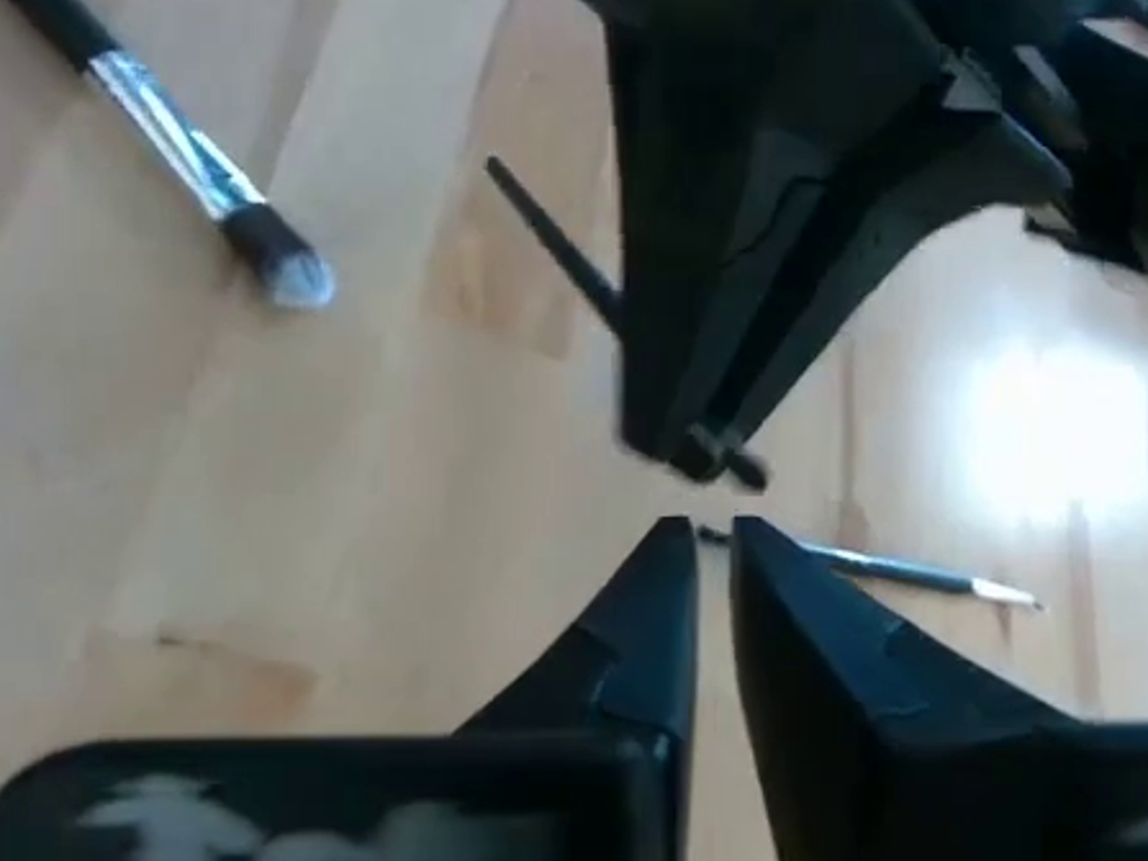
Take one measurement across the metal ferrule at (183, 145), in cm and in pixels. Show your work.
Real span ≈ 4.6 cm
Opposite edges: (105, 54), (237, 208)
Apparent span = √((237 - 105)² + (208 - 54)²) = 203 px
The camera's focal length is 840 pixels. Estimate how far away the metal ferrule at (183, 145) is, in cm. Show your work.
Depth = focal length · real span / apparent span = 840 · 4.6 / 203 = 19.0 cm
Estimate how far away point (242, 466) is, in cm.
18.9
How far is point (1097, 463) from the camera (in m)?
0.34
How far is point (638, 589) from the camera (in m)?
0.08
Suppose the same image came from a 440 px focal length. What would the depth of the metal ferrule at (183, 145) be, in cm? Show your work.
Depth = focal length · real span / apparent span = 440 · 4.6 / 203 = 10.0 cm
